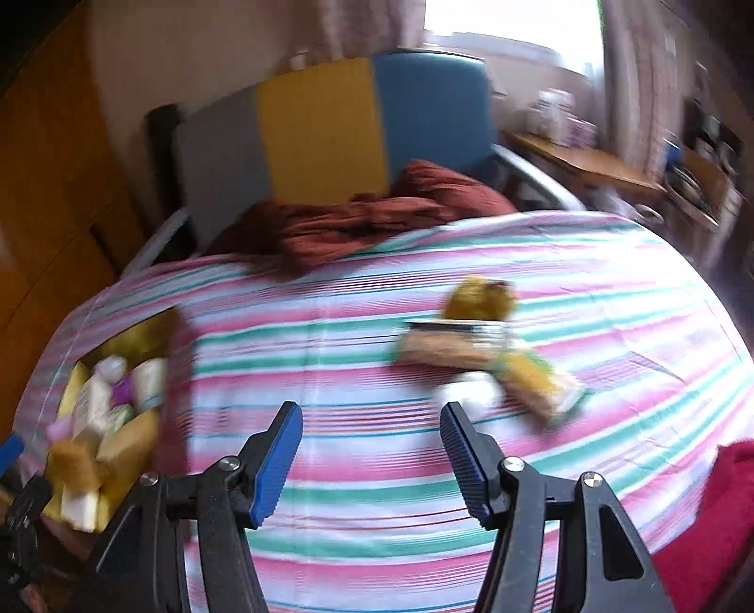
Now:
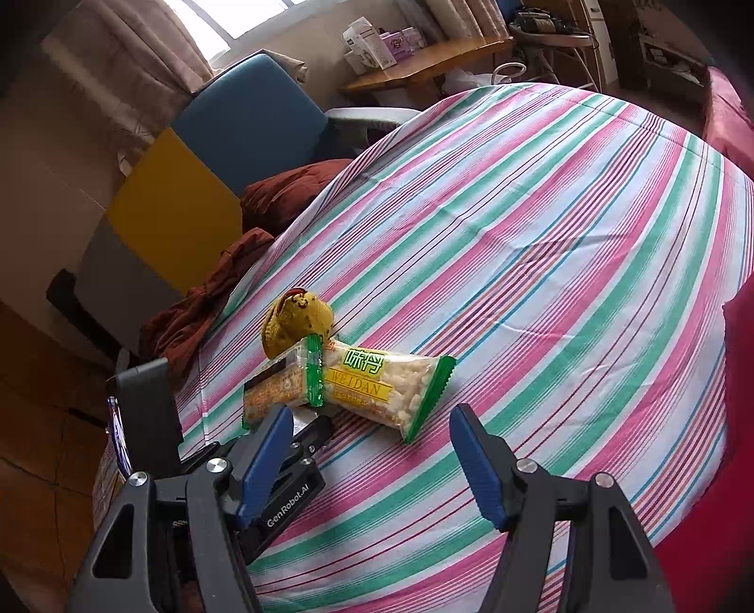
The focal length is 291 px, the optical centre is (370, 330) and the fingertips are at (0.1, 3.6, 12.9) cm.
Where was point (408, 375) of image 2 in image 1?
[566, 386]
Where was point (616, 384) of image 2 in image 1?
[657, 454]
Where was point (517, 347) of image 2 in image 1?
[618, 406]
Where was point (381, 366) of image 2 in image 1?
[552, 371]
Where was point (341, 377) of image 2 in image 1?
[523, 364]
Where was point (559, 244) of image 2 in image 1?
[652, 363]
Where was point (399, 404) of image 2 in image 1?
[558, 401]
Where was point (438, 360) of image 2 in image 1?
[584, 387]
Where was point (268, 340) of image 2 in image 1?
[461, 302]
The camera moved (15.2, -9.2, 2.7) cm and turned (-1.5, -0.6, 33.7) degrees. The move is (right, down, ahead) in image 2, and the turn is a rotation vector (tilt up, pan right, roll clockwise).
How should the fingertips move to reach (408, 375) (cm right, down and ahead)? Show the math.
Same point in image 1: (566, 386)
Lens distortion: too large to triangulate
Depth ≈ 18.7 cm
Right of the camera = (x - centre x) × depth / focal length = (408 - 370) × 18.7 / 291 = 2.4 cm
Down from the camera = (y - centre y) × depth / focal length = (375 - 330) × 18.7 / 291 = 2.9 cm
Offset = (right, down, depth) - fingertips = (2.4, 2.9, 18.7) - (0.1, 3.6, 12.9) = (2.3, -0.7, 5.8) cm
Between the fingers? no
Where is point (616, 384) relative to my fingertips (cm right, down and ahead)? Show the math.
Same point in image 1: (657, 454)
Lens distortion: too large to triangulate
Depth ≈ 12.7 cm
Right of the camera ≈ 15.0 cm
Down from the camera ≈ 3.3 cm
Offset = (right, down, depth) - fingertips = (15.0, 3.3, 12.7) - (0.1, 3.6, 12.9) = (14.9, -0.3, -0.2) cm
Between the fingers? no
